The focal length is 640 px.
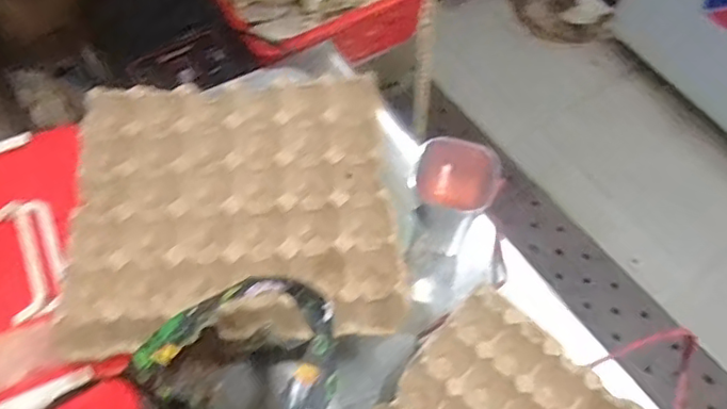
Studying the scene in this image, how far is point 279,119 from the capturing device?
0.64 meters

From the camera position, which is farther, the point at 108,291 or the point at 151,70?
the point at 151,70

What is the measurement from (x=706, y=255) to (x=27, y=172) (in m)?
1.54

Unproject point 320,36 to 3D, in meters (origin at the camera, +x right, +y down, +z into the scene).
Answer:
(-0.075, -0.291, 1.101)

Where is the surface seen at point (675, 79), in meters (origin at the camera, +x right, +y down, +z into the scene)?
(0.898, -0.361, 1.839)

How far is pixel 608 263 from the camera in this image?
5.358 feet

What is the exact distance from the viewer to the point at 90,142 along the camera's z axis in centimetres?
64.0

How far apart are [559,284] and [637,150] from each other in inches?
21.37

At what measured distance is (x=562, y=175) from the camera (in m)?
1.78

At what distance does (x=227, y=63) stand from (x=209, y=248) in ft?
1.84

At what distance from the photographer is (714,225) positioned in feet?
5.91

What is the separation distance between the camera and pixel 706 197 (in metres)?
1.80

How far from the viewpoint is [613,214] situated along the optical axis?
1.75 metres

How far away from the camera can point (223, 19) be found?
107.2 centimetres

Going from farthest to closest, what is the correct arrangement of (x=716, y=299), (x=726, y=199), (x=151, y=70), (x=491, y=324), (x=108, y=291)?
(x=726, y=199) > (x=716, y=299) > (x=151, y=70) > (x=491, y=324) > (x=108, y=291)

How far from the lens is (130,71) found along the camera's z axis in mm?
1024

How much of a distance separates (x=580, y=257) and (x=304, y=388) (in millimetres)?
1366

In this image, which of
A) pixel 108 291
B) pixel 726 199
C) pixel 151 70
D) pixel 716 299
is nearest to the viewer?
pixel 108 291

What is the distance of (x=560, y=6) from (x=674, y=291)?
100.7 cm

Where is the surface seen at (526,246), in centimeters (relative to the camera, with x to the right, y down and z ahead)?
(42.1, 10.9, 165.0)

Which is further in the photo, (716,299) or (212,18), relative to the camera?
(716,299)

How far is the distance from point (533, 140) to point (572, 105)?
23.5 centimetres
